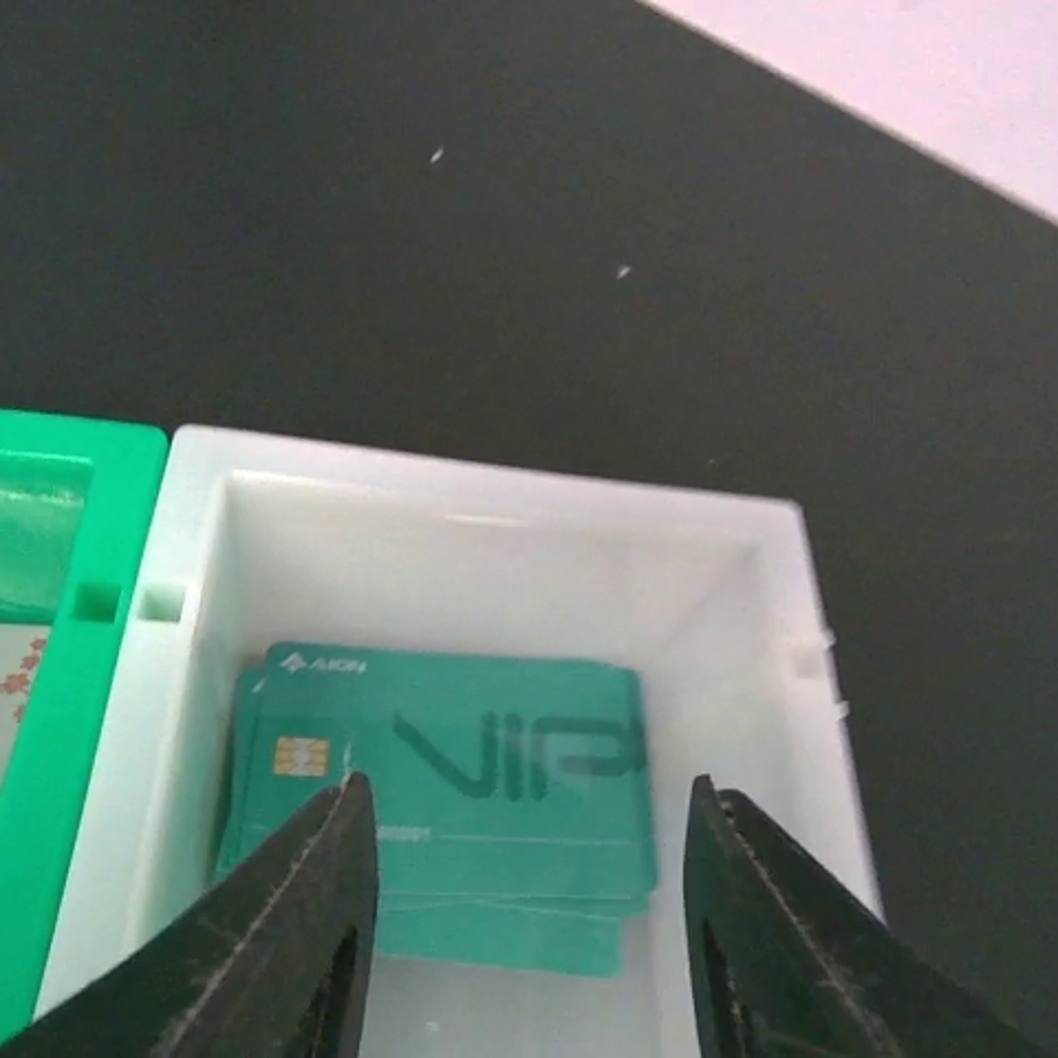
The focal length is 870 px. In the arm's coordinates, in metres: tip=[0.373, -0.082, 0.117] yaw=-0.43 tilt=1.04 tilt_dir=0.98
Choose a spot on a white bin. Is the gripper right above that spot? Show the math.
White bin: at (283, 538)
Going straight down, the gripper lands at: (415, 950)
Offset right in the picture ≈ -0.036 m
Offset up in the picture ≈ 0.065 m
Picture right, in the arm's axes = (cos(yaw), sin(yaw)) = (cos(-0.43), sin(-0.43)) = (0.909, -0.417)
Picture up, in the arm's axes = (-sin(yaw), cos(yaw)) = (0.417, 0.909)
Move = offset right × picture right + offset up × picture up = -0.036 × (0.909, -0.417) + 0.065 × (0.417, 0.909) = (-0.006, 0.074) m
Goal = tip + move = (0.373, -0.082) + (-0.006, 0.074) = (0.367, -0.008) m
Distance to move = √((-0.006)² + 0.074²) = 0.074 m
Lined up (within 0.02 m)? 0.074 ≥ 0.02, so no
